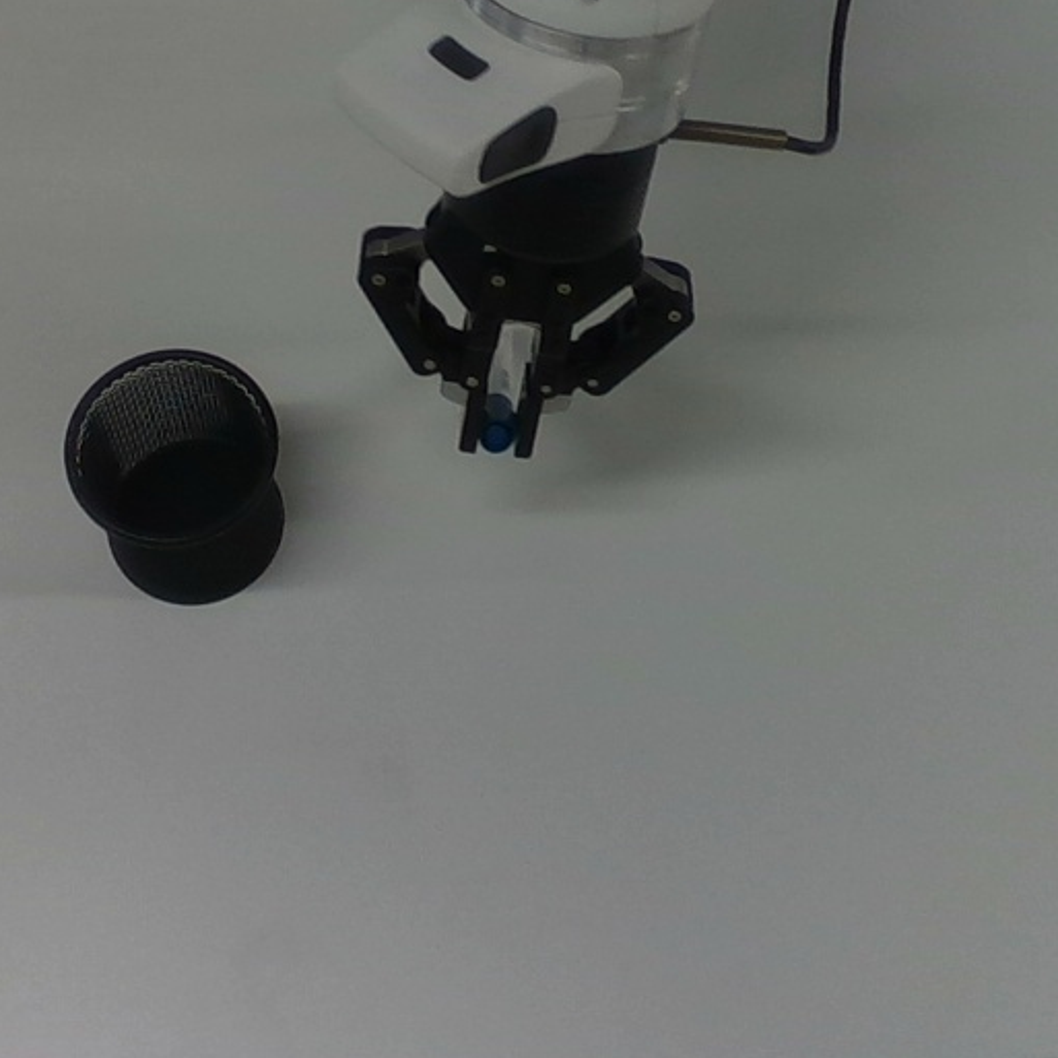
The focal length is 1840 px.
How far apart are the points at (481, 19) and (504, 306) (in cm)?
13.5
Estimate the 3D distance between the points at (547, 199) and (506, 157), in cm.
5.4
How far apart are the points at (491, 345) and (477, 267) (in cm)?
3.7
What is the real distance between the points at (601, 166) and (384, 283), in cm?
11.0
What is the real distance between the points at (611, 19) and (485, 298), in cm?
14.8
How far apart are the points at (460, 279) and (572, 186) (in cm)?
8.2
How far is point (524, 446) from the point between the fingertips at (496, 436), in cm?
1.7
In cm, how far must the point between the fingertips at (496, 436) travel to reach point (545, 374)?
5.4
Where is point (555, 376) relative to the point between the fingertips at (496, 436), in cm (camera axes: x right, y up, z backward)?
2.4, 2.6, 4.1
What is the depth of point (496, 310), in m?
0.706
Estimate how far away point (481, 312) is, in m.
0.708
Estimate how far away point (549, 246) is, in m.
0.658
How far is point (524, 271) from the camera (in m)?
0.700
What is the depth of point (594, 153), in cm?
64.4
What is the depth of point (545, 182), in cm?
63.9
